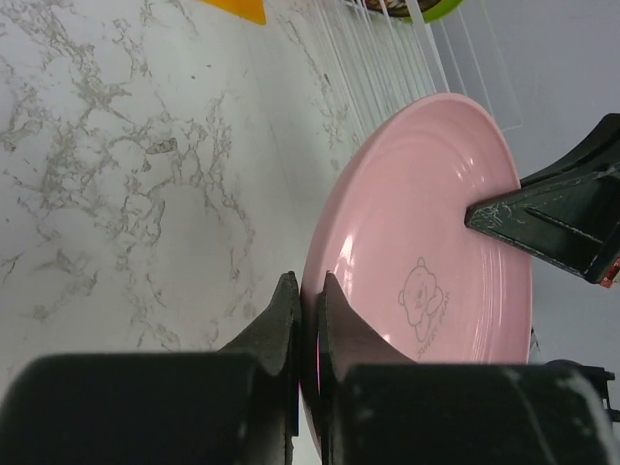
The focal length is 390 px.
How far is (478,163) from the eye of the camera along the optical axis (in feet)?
0.73

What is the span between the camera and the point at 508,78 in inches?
28.97

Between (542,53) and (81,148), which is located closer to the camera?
(81,148)

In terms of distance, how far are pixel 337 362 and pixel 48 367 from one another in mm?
44

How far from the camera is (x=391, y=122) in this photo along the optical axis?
0.485 feet

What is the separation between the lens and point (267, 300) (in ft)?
1.02

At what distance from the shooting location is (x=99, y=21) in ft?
0.86

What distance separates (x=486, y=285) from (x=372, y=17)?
1.565 ft

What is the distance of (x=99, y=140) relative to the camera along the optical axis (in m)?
0.24

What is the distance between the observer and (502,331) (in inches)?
9.68

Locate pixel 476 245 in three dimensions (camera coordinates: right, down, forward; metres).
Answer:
(0.105, 0.008, 0.244)

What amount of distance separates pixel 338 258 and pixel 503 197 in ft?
0.43

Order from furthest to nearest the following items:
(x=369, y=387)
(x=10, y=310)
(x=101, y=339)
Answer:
(x=101, y=339)
(x=10, y=310)
(x=369, y=387)

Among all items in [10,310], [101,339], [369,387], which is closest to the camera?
[369,387]

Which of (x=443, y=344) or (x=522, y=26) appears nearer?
(x=443, y=344)

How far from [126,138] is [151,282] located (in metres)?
0.10

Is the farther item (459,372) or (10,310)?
(10,310)

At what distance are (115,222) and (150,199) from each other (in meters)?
0.03

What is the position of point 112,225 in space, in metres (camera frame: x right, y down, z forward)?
(-0.120, -0.004, 0.238)

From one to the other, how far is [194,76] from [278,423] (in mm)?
307

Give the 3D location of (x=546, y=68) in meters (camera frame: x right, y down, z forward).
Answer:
(0.427, -0.296, 0.693)

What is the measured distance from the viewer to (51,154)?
0.730ft

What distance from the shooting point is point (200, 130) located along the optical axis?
0.988ft
